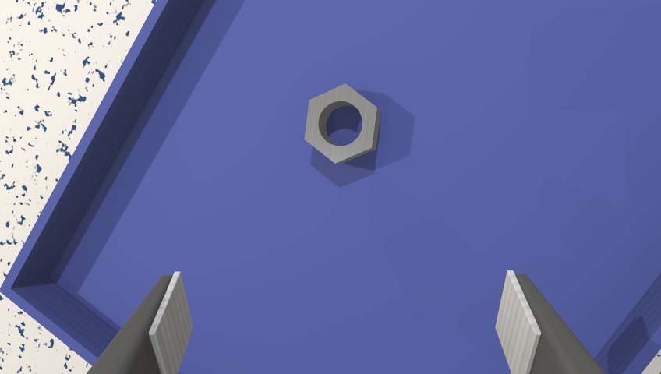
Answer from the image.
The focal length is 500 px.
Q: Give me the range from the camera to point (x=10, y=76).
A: It's about 232 mm away.
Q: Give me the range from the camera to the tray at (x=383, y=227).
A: It's about 196 mm away.
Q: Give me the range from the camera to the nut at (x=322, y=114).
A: It's about 189 mm away.
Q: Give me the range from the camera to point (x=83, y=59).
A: It's about 224 mm away.
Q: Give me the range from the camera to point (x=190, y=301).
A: It's about 215 mm away.
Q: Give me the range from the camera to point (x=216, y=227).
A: It's about 211 mm away.
